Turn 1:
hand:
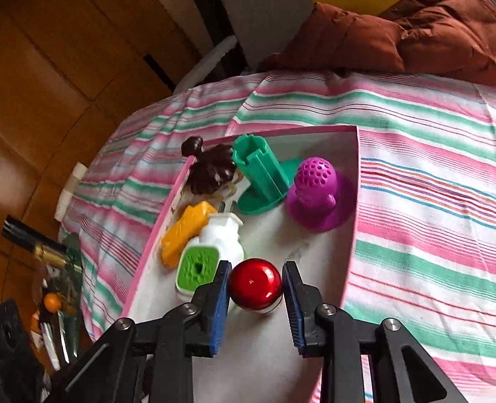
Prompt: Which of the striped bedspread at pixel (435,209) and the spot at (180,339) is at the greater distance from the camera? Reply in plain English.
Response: The farther one is the striped bedspread at pixel (435,209).

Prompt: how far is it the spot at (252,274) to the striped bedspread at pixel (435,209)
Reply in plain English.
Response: The distance is about 0.15 metres.

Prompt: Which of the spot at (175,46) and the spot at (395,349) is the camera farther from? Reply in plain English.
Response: My answer is the spot at (175,46).

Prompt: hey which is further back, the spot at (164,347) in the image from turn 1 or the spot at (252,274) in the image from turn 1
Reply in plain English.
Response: the spot at (252,274) in the image from turn 1

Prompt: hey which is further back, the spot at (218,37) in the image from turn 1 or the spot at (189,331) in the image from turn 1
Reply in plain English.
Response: the spot at (218,37) in the image from turn 1

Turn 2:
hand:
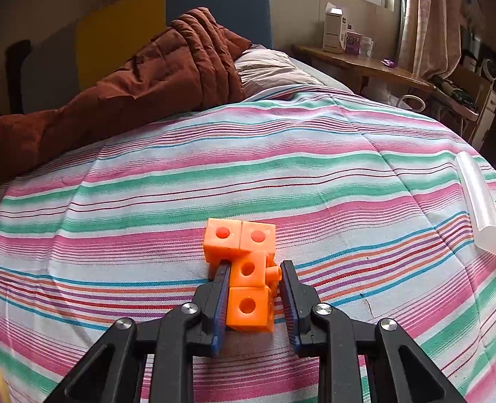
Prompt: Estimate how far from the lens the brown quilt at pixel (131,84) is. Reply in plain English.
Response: Maybe 0.25 metres.

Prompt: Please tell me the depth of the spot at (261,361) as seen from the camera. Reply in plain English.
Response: Close to 0.09 metres.

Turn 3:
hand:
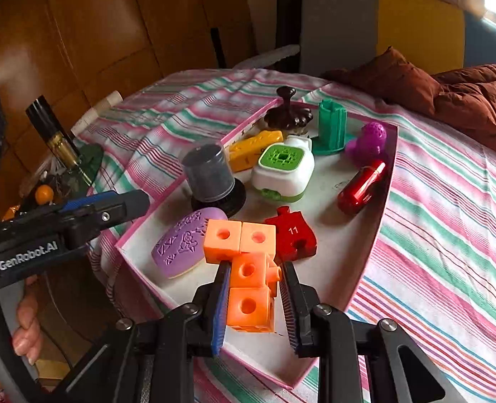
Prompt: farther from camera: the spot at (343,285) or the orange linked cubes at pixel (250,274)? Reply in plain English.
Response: The spot at (343,285) is the more distant one.

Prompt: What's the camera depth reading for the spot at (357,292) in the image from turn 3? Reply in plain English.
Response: I'd estimate 0.14 metres.

